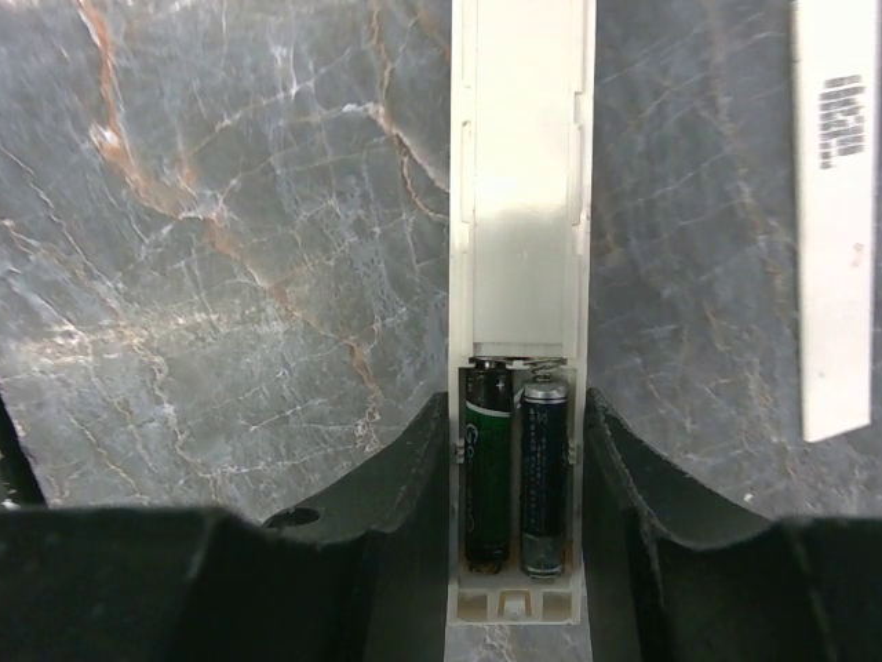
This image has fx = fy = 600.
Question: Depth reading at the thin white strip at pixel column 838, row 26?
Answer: ~178 millimeters.

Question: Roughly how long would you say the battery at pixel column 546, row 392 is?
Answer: ~42 millimeters.

